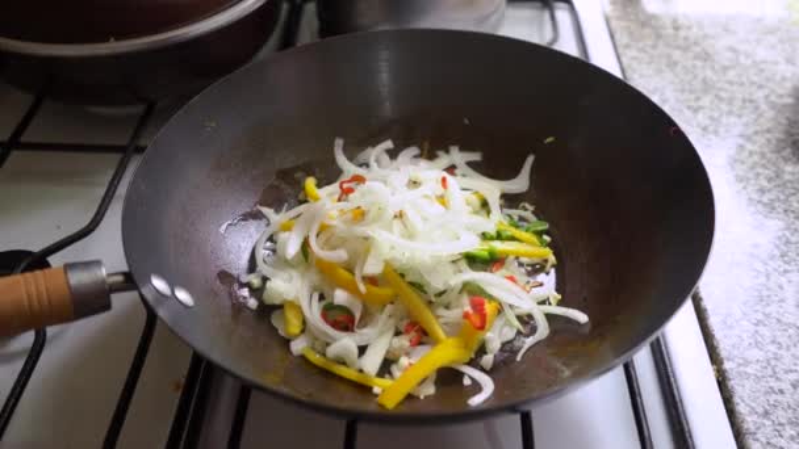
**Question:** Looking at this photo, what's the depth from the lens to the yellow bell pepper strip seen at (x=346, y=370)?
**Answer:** 51.0 cm.

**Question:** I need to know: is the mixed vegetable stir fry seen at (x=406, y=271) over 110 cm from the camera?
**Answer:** No.

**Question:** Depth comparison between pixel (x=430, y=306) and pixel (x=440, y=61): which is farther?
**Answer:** Pixel (x=440, y=61).

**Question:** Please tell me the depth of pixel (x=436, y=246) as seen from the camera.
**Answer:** 54.9 cm.

